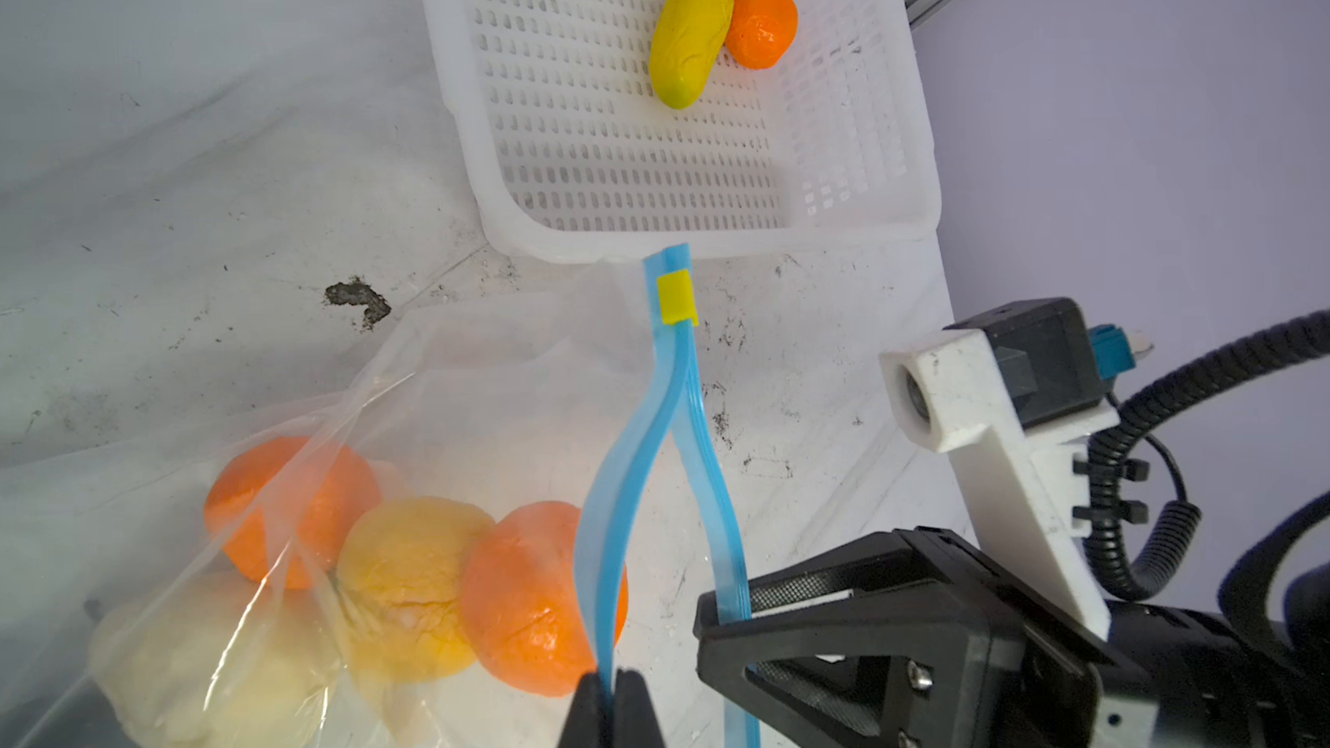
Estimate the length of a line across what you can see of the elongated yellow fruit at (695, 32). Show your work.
Physical size ≈ 4.7 cm
Endpoints: (660, 18), (722, 43)
Size in the image = √((722 − 660)² + (43 − 18)²) = 67 px
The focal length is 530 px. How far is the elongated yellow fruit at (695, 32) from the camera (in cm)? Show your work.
Distance from the camera = focal length × physical size ÷ size in the image = 530 × 4.7 ÷ 67 = 37.2 cm
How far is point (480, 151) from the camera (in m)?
0.218
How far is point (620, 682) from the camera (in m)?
0.089
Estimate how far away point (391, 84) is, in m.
0.308
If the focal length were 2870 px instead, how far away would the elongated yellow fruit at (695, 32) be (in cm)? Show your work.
Distance from the camera = focal length × physical size ÷ size in the image = 2870 × 4.7 ÷ 67 = 201.3 cm
